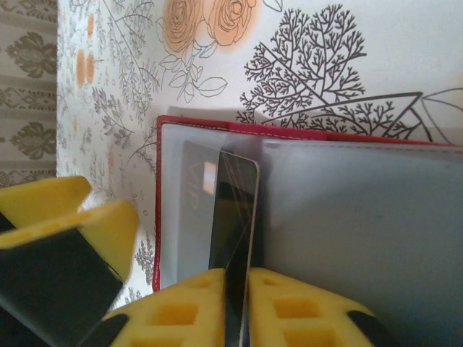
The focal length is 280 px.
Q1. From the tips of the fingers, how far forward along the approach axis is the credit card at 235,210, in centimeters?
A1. Approx. 1.5 cm.

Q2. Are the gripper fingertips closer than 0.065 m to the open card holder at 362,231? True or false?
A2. true

